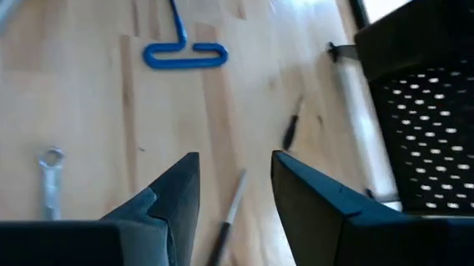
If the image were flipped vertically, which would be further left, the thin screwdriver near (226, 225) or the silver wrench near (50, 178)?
the silver wrench
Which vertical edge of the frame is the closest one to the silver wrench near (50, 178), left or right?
left
